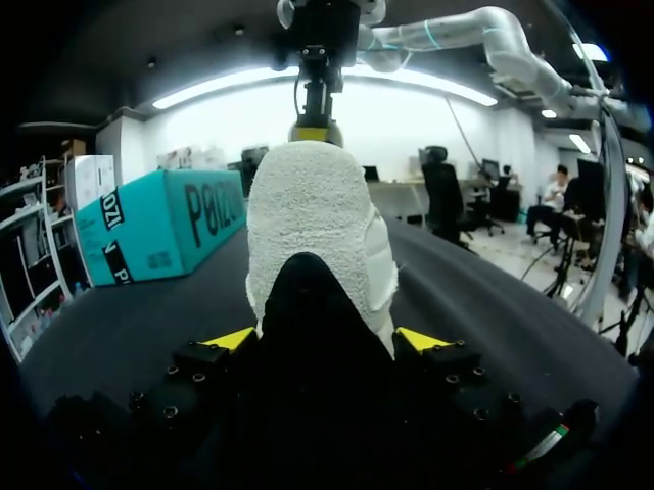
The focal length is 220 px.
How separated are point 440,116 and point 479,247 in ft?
7.866

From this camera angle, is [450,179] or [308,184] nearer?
[308,184]

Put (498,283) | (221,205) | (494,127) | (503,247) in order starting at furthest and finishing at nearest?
(494,127) → (503,247) → (221,205) → (498,283)

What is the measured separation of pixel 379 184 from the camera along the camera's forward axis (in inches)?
98.49

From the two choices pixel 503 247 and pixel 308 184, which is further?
pixel 503 247

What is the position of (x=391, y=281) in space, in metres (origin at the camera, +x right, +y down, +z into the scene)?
(0.030, 0.014, 0.097)

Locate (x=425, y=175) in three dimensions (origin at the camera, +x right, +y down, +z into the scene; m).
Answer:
(0.905, -0.699, 1.767)

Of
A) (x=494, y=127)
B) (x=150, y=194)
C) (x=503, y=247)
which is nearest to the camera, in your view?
(x=150, y=194)

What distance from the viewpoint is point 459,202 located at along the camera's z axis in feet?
5.357

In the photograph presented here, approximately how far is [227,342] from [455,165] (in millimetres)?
4153

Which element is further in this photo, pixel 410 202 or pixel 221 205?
pixel 410 202

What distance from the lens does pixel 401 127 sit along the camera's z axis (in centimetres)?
284.7

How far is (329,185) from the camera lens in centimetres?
7.9

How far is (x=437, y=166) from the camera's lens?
1.587 meters

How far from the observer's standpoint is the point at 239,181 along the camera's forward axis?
1.895ft

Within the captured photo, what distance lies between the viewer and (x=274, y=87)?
2.453 metres

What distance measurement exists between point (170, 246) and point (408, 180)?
2.995 m

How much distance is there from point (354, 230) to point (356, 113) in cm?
334.2

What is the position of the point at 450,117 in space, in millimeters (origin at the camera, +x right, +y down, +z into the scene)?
(2189, -2377, 2865)

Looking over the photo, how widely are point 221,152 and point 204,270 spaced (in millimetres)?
2921

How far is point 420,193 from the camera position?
9.309 ft

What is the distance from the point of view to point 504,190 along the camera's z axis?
8.670 ft

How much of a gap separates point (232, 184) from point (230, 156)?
8.957 feet
